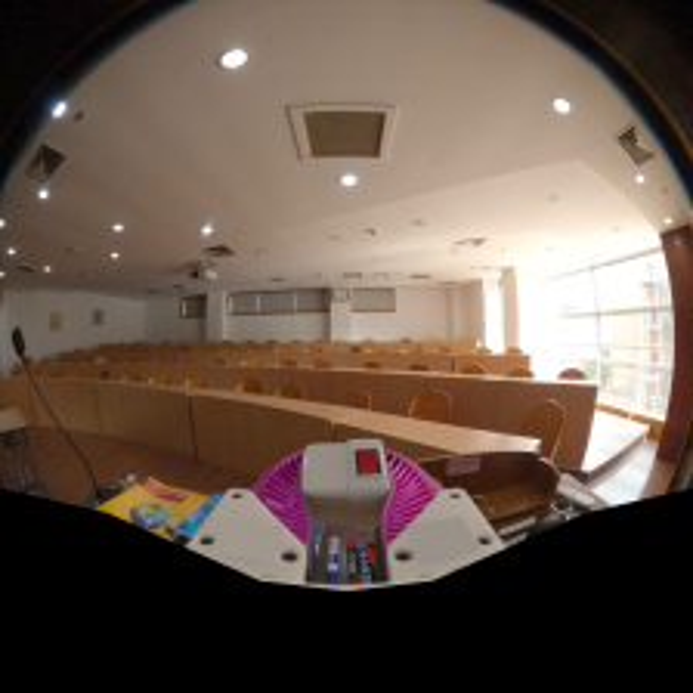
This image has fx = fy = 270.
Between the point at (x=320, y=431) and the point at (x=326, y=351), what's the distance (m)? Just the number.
3.43
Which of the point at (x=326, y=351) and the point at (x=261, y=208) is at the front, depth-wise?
point at (x=261, y=208)
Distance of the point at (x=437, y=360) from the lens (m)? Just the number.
3.58
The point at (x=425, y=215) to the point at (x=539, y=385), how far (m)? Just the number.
1.92
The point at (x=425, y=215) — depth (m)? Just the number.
2.35
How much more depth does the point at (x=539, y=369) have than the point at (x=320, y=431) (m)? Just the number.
2.67
